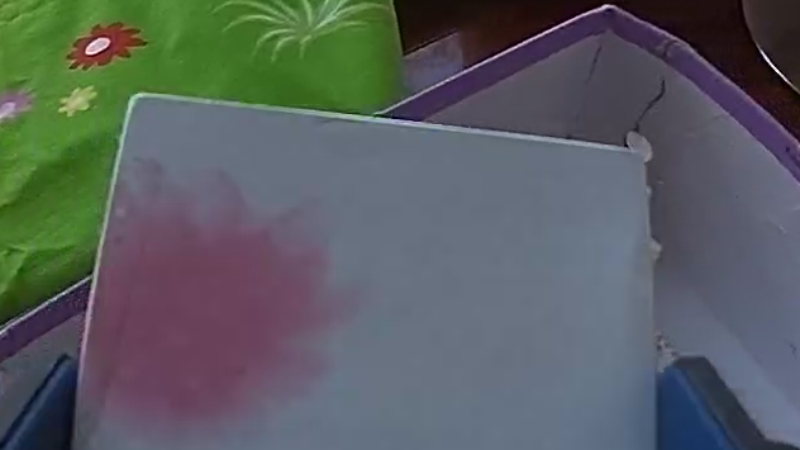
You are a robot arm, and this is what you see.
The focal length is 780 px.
1. If this image were displayed mirrored, would the pink blot show up on the right or left half?
right
2. In a right-to-left scan of the image, is the pink blot met after or before the midpoint?
after
